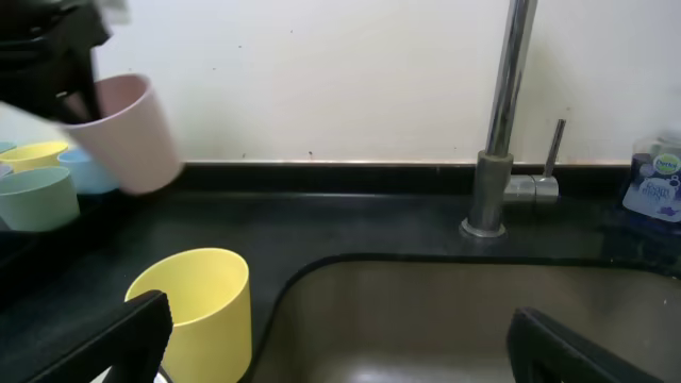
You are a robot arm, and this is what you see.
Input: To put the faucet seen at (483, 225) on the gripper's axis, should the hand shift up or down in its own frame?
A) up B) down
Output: B
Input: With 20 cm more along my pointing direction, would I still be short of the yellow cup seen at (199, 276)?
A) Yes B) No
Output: B
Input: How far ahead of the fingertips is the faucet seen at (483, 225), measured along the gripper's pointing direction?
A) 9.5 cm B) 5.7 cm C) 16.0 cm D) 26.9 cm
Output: D
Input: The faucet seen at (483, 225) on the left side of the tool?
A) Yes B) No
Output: B
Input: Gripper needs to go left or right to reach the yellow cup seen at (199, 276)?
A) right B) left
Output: B
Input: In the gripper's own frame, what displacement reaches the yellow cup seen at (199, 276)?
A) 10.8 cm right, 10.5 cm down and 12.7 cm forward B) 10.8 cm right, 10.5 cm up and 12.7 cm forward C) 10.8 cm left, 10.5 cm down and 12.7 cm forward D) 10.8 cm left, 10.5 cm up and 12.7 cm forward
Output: C
